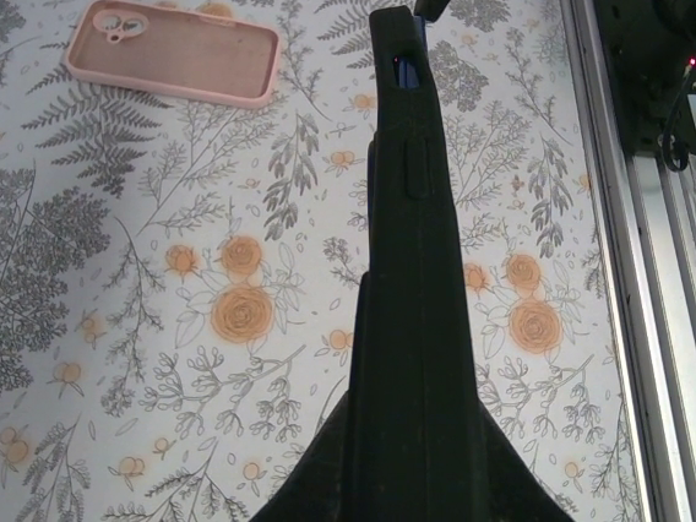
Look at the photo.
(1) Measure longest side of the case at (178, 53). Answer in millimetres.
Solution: Roughly 156 mm.
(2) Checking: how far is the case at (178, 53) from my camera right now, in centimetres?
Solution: Roughly 41.8 cm.
